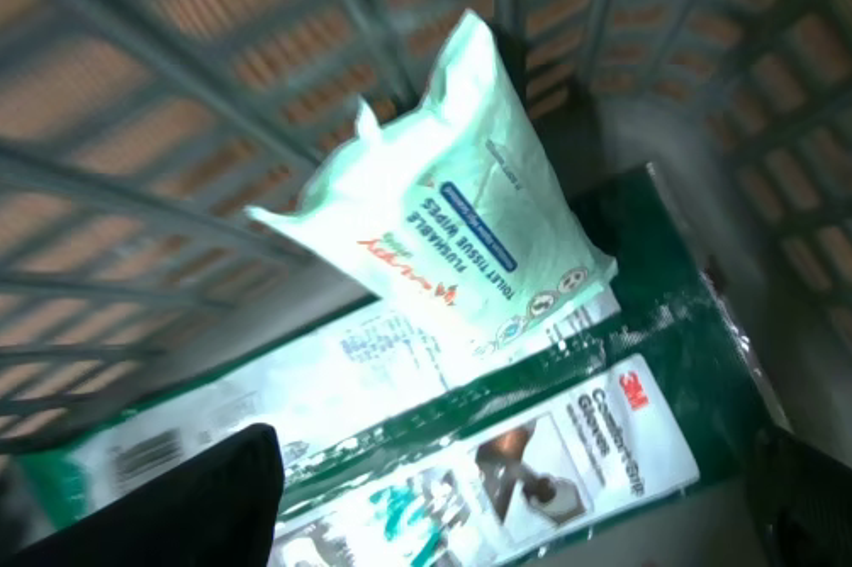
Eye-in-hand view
How far apart sideways are the gripper tips and the pale green packet at (435, 216), and in what direction?
(1) 2.1 centimeters to the right
(2) 2.1 centimeters to the left
(2) 2.1 centimeters to the left
Please estimate how far the pale green packet at (435, 216) lies ahead of the gripper tips along its pointing axis.
(1) 1.8 centimeters
(2) 0.8 centimeters
(3) 8.2 centimeters
(4) 3.9 centimeters
(3) 8.2 centimeters
Looking through the gripper camera, what's the vertical distance between the gripper's aim line and the pale green packet at (435, 216)?
1.2 centimeters up
